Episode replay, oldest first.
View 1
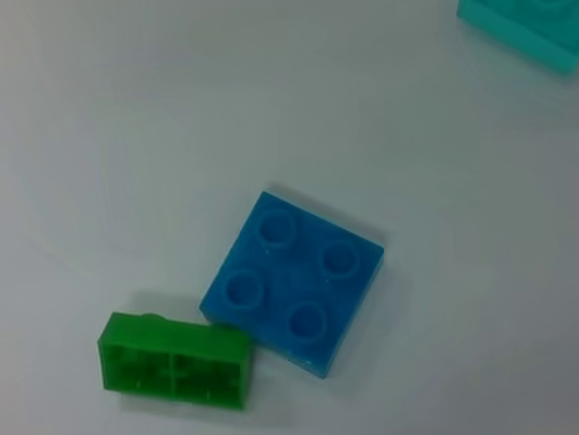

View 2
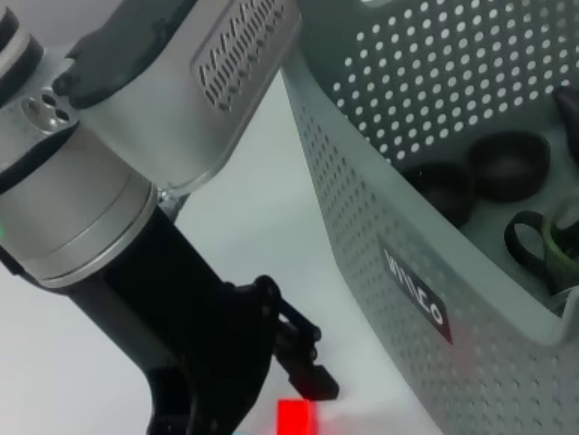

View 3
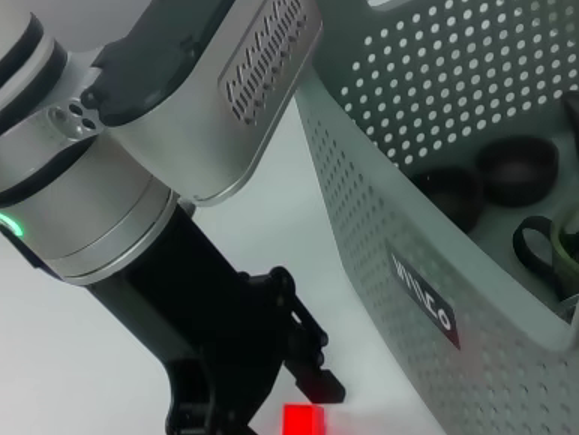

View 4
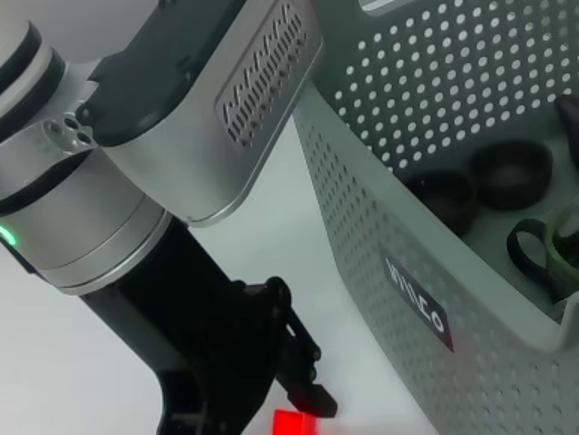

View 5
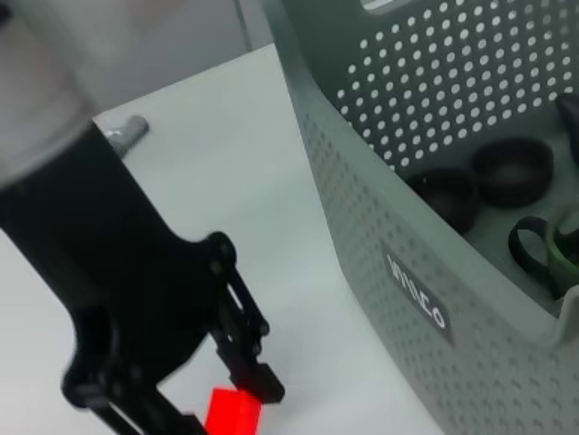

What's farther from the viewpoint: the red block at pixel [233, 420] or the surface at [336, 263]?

The surface at [336, 263].

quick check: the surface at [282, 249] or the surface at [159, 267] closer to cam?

The surface at [159, 267].

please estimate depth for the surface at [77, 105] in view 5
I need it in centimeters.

28.6 centimeters.

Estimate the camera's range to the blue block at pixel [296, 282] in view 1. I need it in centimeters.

19.6 centimeters.

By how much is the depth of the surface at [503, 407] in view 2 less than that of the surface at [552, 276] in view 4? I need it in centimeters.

12.2 centimeters.

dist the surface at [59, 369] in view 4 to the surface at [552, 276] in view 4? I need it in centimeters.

27.1 centimeters.

